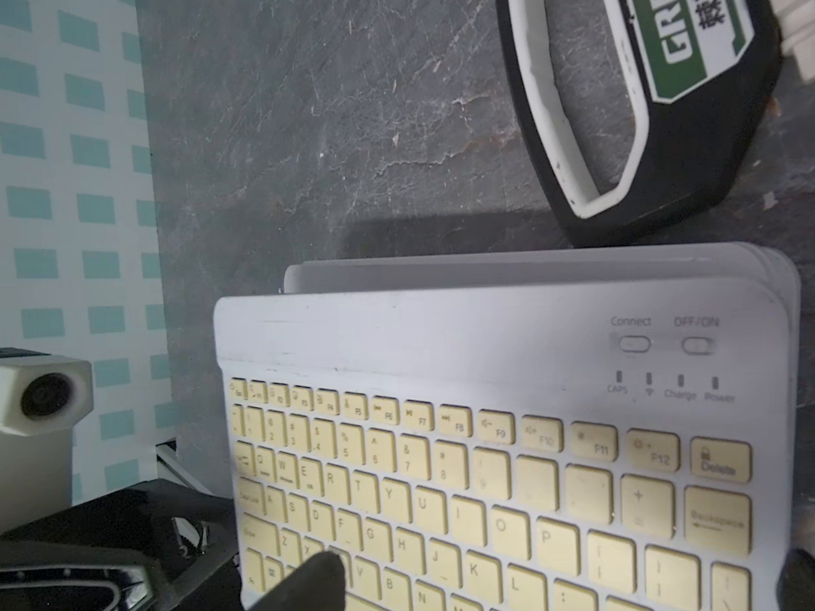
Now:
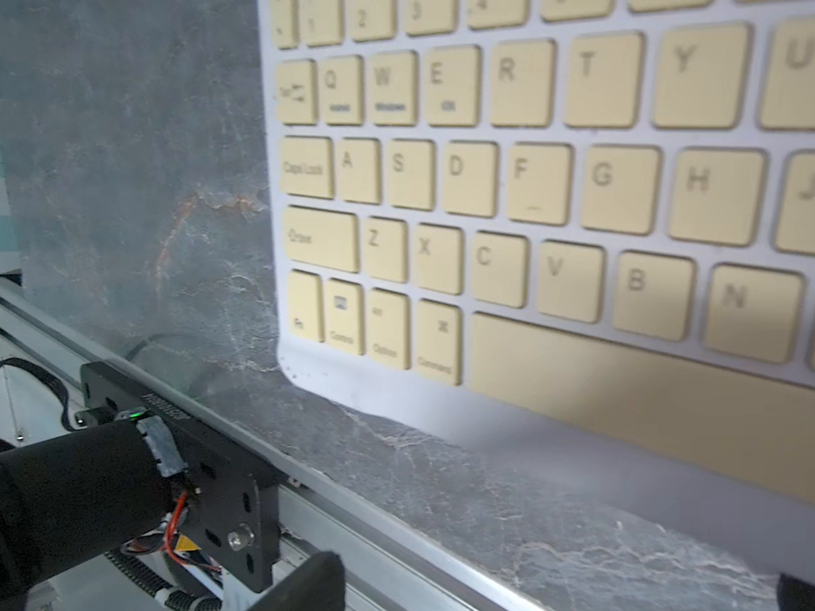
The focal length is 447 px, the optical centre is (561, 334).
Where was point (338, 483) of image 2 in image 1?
hidden
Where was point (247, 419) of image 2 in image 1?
hidden
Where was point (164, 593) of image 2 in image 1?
out of view
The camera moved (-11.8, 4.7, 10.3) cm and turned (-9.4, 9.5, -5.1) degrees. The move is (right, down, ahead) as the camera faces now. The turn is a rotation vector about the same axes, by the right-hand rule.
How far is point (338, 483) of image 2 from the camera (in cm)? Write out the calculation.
Match in image 1: hidden, so can't triangulate
Depth by eye: about 20.0 cm
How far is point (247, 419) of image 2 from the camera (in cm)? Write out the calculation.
Match in image 1: hidden, so can't triangulate
Depth by eye: about 22.5 cm
